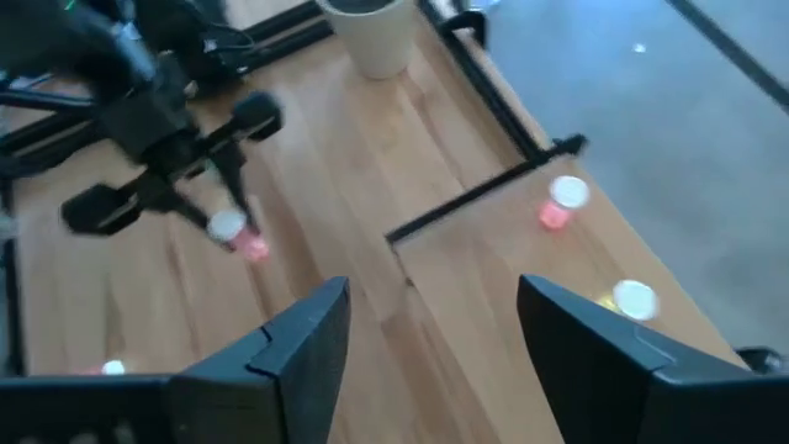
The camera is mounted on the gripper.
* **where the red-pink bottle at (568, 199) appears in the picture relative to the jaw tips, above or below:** Above
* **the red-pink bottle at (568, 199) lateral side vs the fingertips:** Right
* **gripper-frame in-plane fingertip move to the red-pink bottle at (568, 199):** Right 11.7 cm, down 3.5 cm
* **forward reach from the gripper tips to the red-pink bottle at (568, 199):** 20.0 cm
